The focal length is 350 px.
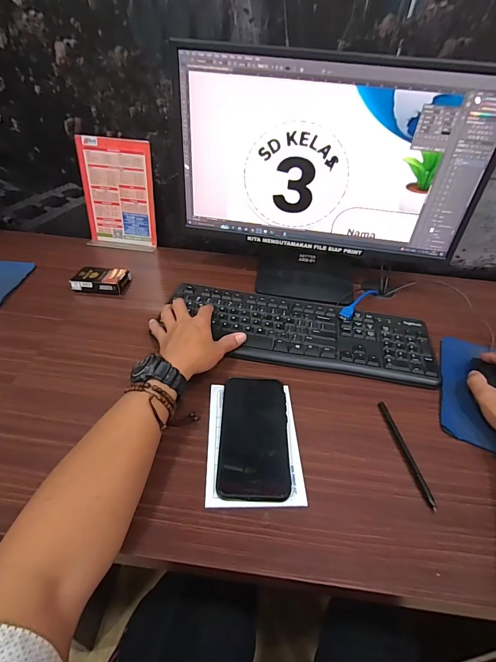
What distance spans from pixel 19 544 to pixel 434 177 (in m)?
0.686

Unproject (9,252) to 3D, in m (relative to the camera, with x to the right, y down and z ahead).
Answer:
(-0.490, -0.161, 0.708)

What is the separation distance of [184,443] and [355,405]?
0.231m

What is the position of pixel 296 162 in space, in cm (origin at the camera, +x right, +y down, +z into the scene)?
(7.9, -27.7, 56.6)

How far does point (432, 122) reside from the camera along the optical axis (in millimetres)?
506

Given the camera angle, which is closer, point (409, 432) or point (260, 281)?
point (409, 432)

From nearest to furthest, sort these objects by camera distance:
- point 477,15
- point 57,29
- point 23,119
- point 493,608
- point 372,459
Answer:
point 493,608
point 372,459
point 477,15
point 57,29
point 23,119

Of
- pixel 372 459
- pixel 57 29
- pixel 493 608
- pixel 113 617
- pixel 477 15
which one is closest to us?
pixel 493 608

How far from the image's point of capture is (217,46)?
491 mm

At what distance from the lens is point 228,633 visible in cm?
49.6

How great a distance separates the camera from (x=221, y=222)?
0.651m

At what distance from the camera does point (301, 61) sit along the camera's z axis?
1.593 feet

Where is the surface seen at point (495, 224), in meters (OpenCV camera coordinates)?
(0.507, -0.219, 0.707)

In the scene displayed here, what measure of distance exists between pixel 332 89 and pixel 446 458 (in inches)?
20.61

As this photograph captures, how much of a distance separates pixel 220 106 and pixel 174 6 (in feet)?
0.589

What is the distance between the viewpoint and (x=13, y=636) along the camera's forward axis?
8.68 inches

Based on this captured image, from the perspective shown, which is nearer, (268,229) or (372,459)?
(372,459)

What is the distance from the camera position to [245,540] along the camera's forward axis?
1.093 feet

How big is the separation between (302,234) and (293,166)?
0.117 m

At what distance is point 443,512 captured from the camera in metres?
0.368

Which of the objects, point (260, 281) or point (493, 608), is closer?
point (493, 608)

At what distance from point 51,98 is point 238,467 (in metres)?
0.742

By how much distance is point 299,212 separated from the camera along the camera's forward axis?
612 mm
